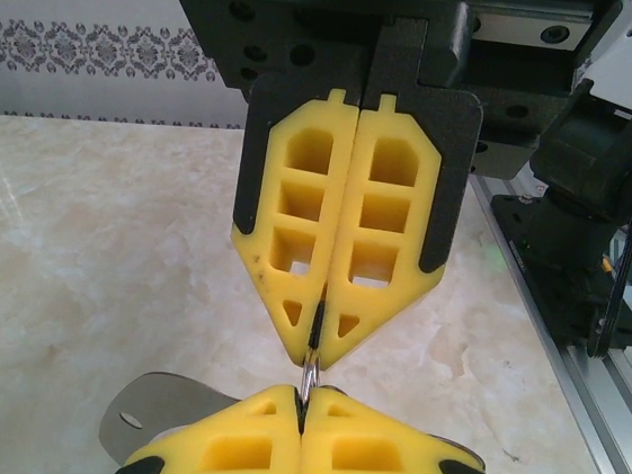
Which is nearer to us in this shot, pixel [498, 396] or pixel [292, 284]? Reply in plain English.

Of pixel [498, 396] and pixel [292, 284], the lower depth value goes to pixel [292, 284].

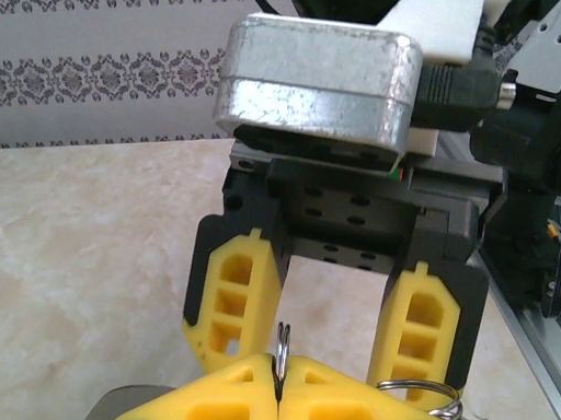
Which is nearer to us in this shot, pixel [12, 90] or pixel [35, 244]? Reply in plain English.

Of pixel [12, 90] and pixel [35, 244], the lower depth value goes to pixel [35, 244].

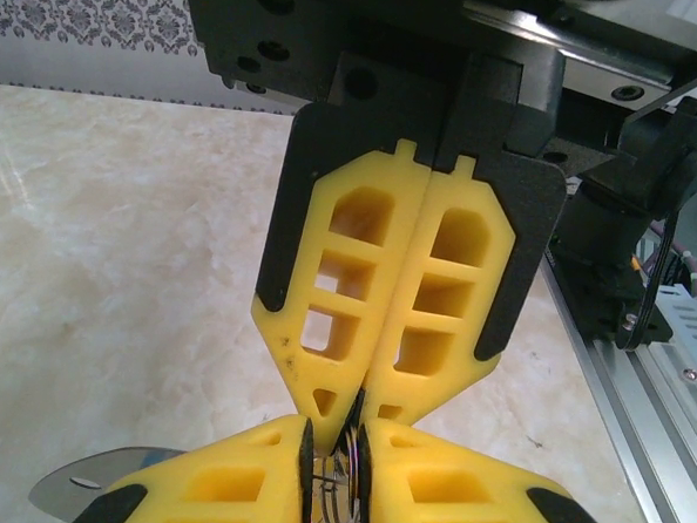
Which is nearer to us in this shot, pixel [609, 248] or pixel [0, 477]? Reply in plain English.

Of pixel [609, 248] and pixel [0, 477], the lower depth value goes to pixel [0, 477].

